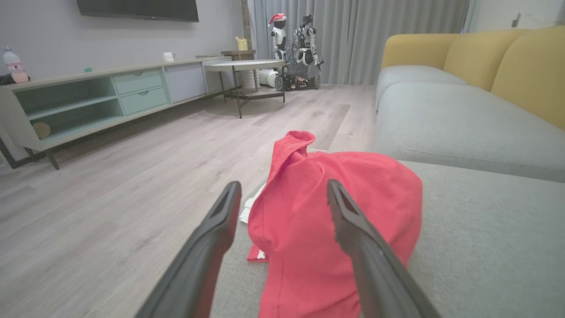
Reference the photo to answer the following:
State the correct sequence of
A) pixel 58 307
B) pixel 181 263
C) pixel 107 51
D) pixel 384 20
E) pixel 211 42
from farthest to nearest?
pixel 384 20 > pixel 211 42 > pixel 107 51 > pixel 58 307 > pixel 181 263

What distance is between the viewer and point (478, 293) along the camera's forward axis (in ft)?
0.647

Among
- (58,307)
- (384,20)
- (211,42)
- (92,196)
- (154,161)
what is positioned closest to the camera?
(58,307)

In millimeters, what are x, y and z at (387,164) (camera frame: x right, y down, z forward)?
(112, -4, 229)

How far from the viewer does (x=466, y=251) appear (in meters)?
0.236

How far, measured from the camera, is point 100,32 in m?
1.583

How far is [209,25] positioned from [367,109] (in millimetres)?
2158

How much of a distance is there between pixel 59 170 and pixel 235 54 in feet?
6.979

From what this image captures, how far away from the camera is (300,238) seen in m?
0.199

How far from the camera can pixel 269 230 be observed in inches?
8.66

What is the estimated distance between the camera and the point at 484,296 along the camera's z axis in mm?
194

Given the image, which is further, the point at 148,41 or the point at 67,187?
the point at 148,41

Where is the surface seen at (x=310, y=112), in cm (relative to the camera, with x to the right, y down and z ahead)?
(27.6, -54.2, 209.9)

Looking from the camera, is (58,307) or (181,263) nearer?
(181,263)

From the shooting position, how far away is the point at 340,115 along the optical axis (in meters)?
2.010

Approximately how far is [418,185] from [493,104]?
0.985 metres

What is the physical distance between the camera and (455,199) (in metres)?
0.315

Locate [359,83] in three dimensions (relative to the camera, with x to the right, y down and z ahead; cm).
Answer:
(125.0, -138.0, 346.6)

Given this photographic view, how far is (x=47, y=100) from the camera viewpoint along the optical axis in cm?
133.6

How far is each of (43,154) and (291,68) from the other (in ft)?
9.383

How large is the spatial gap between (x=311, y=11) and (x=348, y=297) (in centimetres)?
395.9

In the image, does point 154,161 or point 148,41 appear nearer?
point 154,161

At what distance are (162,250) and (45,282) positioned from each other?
357 mm
